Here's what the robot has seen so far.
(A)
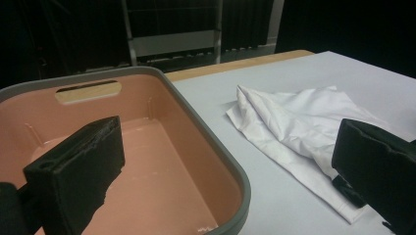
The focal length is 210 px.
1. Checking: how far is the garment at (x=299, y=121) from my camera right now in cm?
33.8 centimeters.
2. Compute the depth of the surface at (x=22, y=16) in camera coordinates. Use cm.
103.7 centimeters.
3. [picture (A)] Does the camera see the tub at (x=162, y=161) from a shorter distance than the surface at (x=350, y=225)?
No.
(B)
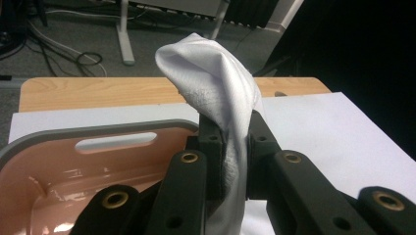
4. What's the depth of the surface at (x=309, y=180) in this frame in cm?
6.1 centimeters.
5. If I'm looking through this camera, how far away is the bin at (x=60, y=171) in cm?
22.5 centimeters.
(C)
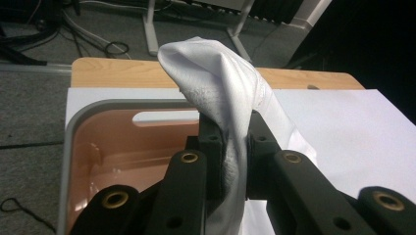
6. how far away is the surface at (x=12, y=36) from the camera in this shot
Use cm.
109.5 centimeters.
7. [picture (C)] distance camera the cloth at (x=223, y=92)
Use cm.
9.5 centimeters.
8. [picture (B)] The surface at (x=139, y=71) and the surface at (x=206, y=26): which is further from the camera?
The surface at (x=206, y=26).
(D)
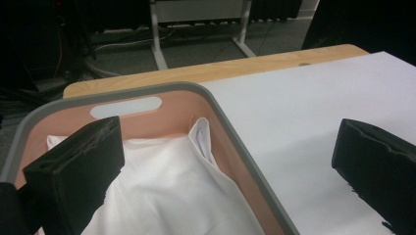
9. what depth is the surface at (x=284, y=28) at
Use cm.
227.9 centimeters.
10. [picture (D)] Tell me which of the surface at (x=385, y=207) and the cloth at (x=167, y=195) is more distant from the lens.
The cloth at (x=167, y=195).
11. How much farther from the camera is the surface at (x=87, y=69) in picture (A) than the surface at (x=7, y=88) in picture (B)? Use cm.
95.6 centimeters.
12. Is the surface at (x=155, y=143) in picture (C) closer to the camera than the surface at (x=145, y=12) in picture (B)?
Yes.
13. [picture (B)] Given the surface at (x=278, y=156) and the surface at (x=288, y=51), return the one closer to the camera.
The surface at (x=278, y=156).
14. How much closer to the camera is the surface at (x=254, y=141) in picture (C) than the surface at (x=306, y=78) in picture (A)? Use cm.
42.0 centimeters.
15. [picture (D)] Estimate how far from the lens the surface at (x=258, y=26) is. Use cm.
227.6 centimeters.
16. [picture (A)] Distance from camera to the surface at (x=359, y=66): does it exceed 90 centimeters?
No.
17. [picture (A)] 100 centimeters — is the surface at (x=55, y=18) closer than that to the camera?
No.
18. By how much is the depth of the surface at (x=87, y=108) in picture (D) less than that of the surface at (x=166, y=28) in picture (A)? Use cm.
161.1 centimeters.
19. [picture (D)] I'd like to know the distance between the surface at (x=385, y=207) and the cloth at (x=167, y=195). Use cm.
20.4 centimeters.
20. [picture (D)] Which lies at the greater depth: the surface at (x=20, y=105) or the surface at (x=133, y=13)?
The surface at (x=133, y=13).
